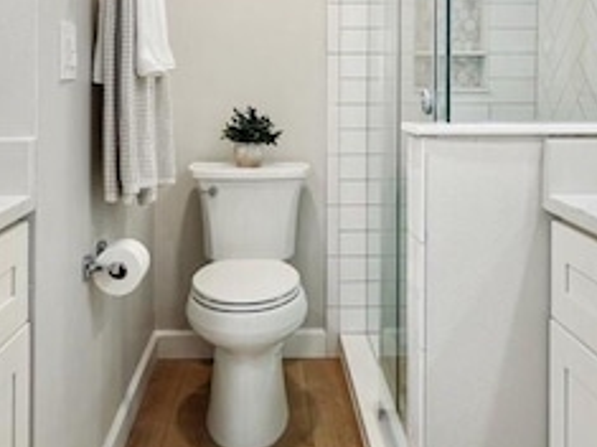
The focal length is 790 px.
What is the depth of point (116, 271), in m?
2.033
